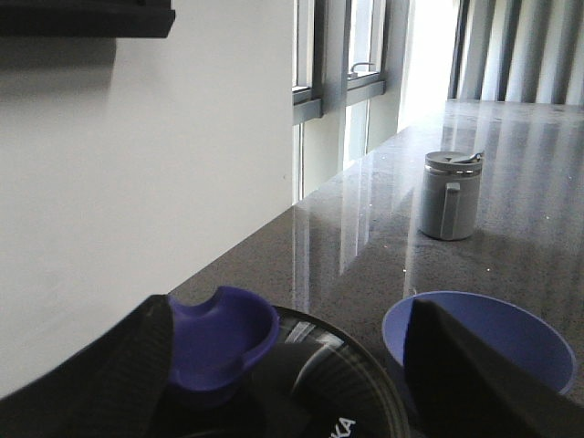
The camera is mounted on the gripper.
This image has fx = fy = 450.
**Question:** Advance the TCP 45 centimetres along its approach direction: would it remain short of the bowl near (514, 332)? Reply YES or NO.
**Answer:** NO

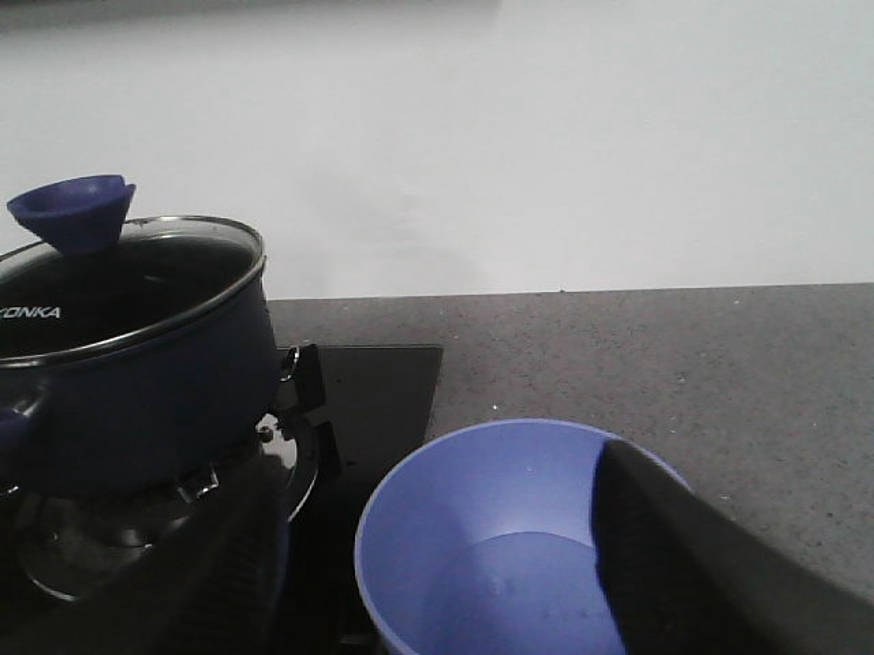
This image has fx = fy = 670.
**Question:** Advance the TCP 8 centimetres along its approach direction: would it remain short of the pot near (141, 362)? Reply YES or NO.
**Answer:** YES

